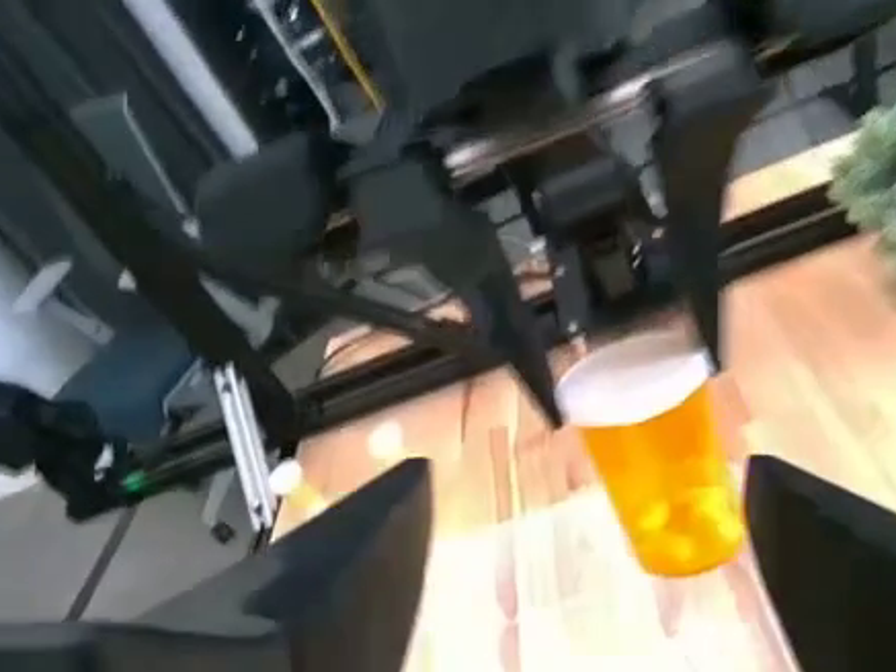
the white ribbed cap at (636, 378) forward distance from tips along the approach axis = 3.4 inches
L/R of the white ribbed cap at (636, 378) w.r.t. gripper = right
